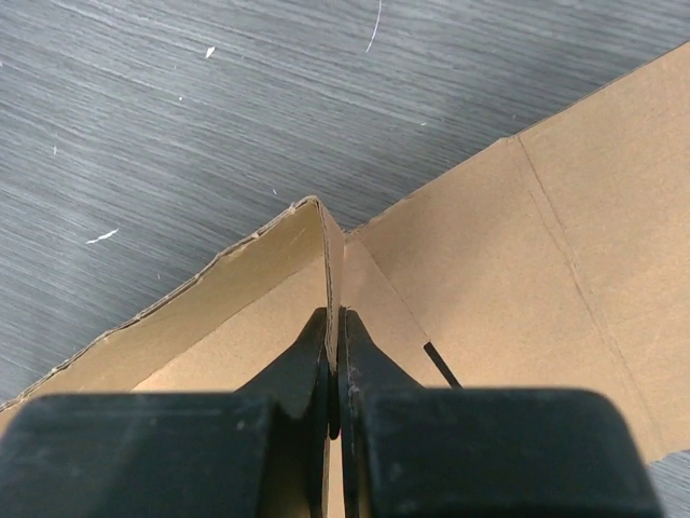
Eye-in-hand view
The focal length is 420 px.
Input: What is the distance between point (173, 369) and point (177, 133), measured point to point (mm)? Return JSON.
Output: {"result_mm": 138}
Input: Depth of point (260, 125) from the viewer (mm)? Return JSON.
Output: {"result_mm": 212}
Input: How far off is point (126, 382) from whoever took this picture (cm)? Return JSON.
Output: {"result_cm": 26.6}
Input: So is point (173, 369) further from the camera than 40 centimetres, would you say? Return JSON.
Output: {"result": false}
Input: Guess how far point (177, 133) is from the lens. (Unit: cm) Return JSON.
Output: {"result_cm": 22.3}
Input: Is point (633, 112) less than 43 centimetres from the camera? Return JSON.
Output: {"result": true}
